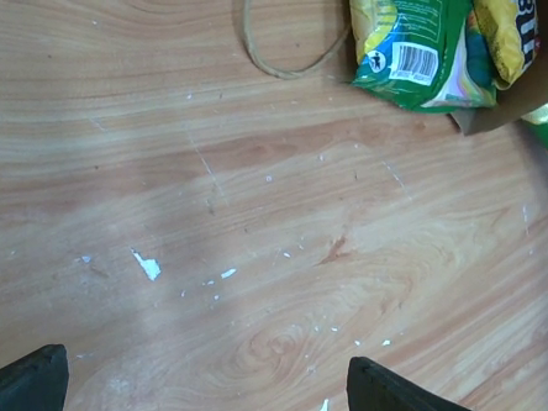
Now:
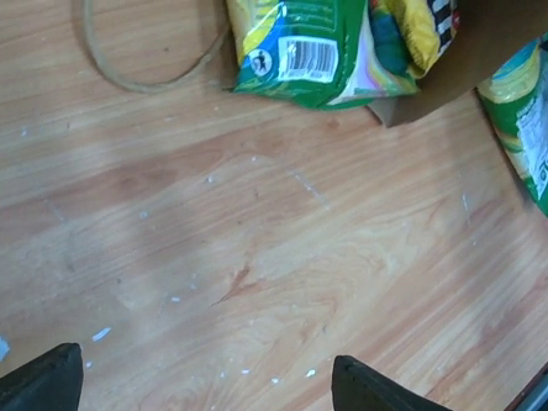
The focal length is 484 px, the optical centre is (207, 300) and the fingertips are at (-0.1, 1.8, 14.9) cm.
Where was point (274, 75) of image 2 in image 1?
[386, 73]
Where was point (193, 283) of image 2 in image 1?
[301, 243]
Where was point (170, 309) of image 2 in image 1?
[282, 262]
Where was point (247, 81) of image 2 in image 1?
[364, 75]
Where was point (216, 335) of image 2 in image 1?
[314, 292]
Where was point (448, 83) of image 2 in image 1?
[527, 97]
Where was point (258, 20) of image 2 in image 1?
[378, 26]
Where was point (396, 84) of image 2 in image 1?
[480, 95]
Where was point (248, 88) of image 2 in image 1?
[363, 82]
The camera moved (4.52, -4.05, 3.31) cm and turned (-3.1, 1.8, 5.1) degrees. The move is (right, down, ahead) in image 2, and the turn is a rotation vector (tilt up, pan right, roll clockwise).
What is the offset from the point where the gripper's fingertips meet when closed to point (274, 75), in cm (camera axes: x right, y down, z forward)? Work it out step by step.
In image 1: (386, 73)
Lens distortion: small
With the camera's turn undone = (386, 73) rotated by (3.1, -1.8, -5.1) degrees = (351, 28)
Disparity in x = 351 − 274 = 77 px
Pixels from centre = 351 − 207 = 144 px
Depth = (focal length × move right − pixels from centre × move ahead) / disparity = (484 × 4.52 − 144 × 3.31) / 77 = (2187.68 − 476.64) / 77 = 1711.04 / 77 = 22.2 cm
Right of the camera = (x − centre x) × depth / focal length = (274 − 207) × 22.2 / 484 = 3.1 cm
Down from the camera = (y − centre y) × depth / focal length = (75 − 300) × 22.2 / 484 = -10.3 cm
From the fingertips = (right, down, depth) − fingertips = (3.1, -10.3, 22.2) − (-0.1, 1.8, 14.9) = (3.2, -12.1, 7.3) cm
Would the fingertips close on that exact spot? no
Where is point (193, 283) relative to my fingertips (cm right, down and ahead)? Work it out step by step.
In image 1: (301, 243)
Lens distortion: small
With the camera's turn undone = (301, 243) rotated by (3.1, -1.8, -5.1) degrees = (279, 209)
Disparity in x = 279 − 193 = 86 px
Pixels from centre = 279 − 207 = 72 px
Depth = (focal length × move right − pixels from centre × move ahead) / disparity = (484 × 4.52 − 72 × 3.31) / 86 = (2187.68 − 238.32) / 86 = 1949.36 / 86 = 22.7 cm
Right of the camera = (x − centre x) × depth / focal length = (193 − 207) × 22.7 / 484 = -0.7 cm
Down from the camera = (y − centre y) × depth / focal length = (283 − 300) × 22.7 / 484 = -0.8 cm
From the fingertips = (right, down, depth) − fingertips = (-0.7, -0.8, 22.7) − (-0.1, 1.8, 14.9) = (-0.6, -2.6, 7.8) cm
Would the fingertips close on that exact spot? no
